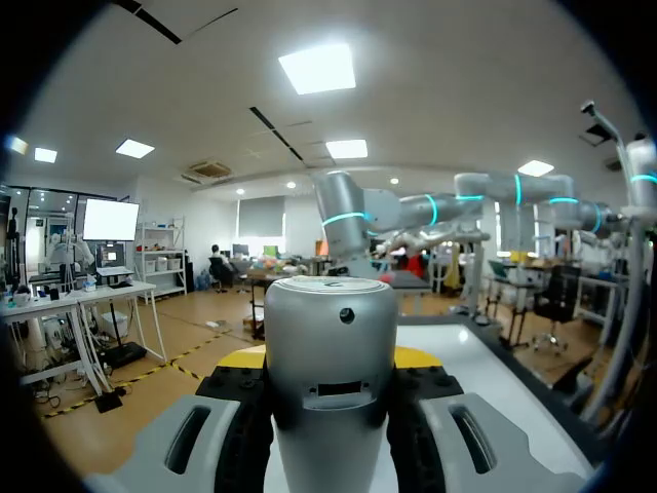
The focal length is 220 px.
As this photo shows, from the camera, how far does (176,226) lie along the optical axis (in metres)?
3.988

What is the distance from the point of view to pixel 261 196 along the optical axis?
16.937 ft

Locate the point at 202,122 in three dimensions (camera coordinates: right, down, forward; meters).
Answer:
(-1.641, -1.645, 1.996)

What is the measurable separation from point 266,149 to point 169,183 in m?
2.699

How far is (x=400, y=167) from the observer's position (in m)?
3.749

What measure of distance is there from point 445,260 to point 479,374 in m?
4.566

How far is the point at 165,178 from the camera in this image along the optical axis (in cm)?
345.2

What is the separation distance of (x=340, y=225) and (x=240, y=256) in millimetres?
5220

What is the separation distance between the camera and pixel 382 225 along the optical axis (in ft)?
1.765

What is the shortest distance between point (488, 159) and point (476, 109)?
1.623m

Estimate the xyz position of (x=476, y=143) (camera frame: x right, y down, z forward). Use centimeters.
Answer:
(216.5, -167.1, 245.0)

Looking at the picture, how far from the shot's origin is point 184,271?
3964 millimetres

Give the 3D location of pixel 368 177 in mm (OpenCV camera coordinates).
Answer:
(707, -1573, 4242)

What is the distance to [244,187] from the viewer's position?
4.617m

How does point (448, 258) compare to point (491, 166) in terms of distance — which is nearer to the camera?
point (491, 166)

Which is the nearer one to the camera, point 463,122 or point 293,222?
point 463,122

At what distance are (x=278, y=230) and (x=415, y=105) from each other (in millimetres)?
4015

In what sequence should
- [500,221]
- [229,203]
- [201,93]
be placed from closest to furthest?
1. [201,93]
2. [500,221]
3. [229,203]

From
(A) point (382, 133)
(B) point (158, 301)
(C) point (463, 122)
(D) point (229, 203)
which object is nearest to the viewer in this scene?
(C) point (463, 122)

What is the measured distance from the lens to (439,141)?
8.737 feet

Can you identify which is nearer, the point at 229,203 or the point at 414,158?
the point at 414,158

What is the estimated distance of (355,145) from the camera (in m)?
3.043

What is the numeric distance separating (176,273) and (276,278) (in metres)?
3.519
